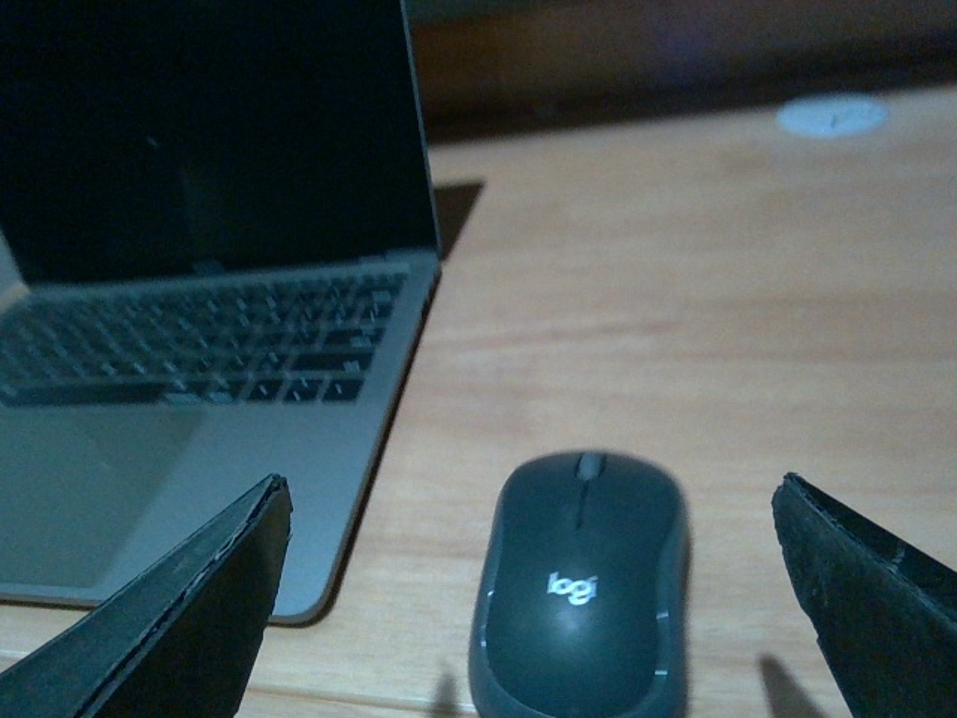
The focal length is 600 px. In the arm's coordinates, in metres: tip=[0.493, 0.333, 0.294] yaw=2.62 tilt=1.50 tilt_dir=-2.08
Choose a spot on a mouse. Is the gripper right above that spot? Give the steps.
Mouse: at (579, 587)
Spot straight below the gripper: (568, 693)
Offset right in the image ~ 0.006 m
Offset up in the image ~ 0.023 m
Image right, in the arm's axes = (cos(yaw), sin(yaw)) = (cos(2.62), sin(2.62)) = (-0.867, 0.498)
Image up, in the arm's axes = (-sin(yaw), cos(yaw)) = (-0.498, -0.867)
Move = offset right * image right + offset up * image up = 0.006 * (-0.867, 0.498) + 0.023 * (-0.498, -0.867) = (-0.017, -0.017) m
New position = tip + move = (0.493, 0.333) + (-0.017, -0.017) = (0.476, 0.316) m
Distance to move = sqrt((-0.017)**2 + (-0.017)**2) = 0.024 m
Lined up (within 0.02 m)? 0.024 >= 0.02, so no
